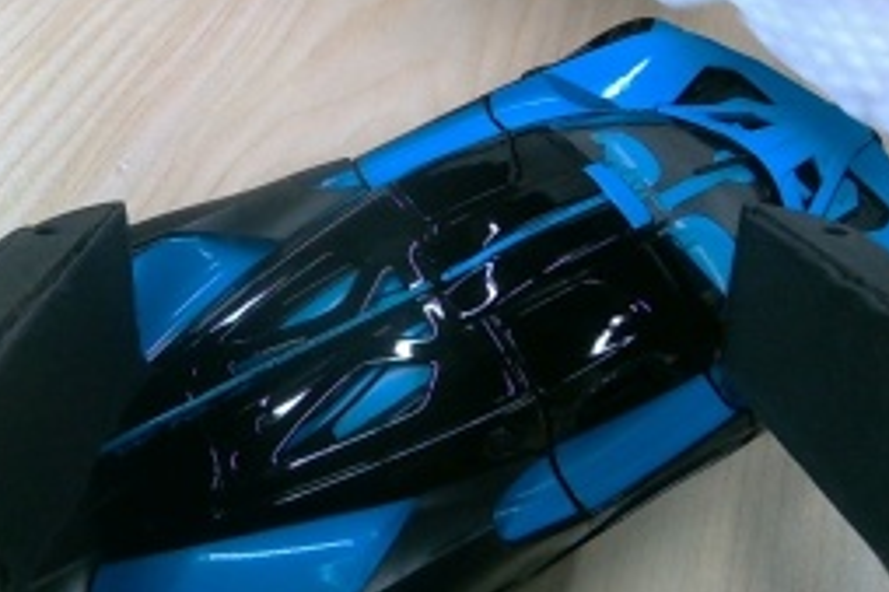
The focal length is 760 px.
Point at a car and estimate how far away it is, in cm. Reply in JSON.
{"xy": [432, 390], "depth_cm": 9.2}
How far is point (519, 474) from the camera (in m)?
0.091
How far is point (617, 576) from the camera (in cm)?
10.8
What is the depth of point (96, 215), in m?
0.084
